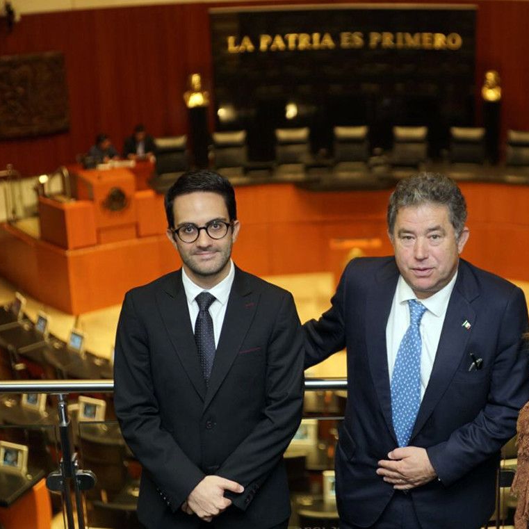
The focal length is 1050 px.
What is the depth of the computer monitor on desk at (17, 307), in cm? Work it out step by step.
Edges: (18, 292), (18, 318)
Actual size ≈ 25.8 cm
Apparent size = 318 - 292 = 26 px
Depth = focal length · actual size / apparent size = 1050 · 25.8 / 26 = 1041.9 cm
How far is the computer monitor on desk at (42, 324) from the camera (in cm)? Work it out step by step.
Edges: (44, 312), (41, 334)
Actual size ≈ 20.1 cm
Apparent size = √((44 - 41)² + (334 - 312)²) = 22 px
Depth = focal length · actual size / apparent size = 1050 · 20.1 / 22 = 959.3 cm
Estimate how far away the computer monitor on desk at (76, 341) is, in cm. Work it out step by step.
Edges: (76, 330), (76, 352)
Actual size ≈ 19.2 cm
Apparent size = 352 - 330 = 22 px
Depth = focal length · actual size / apparent size = 1050 · 19.2 / 22 = 916.4 cm
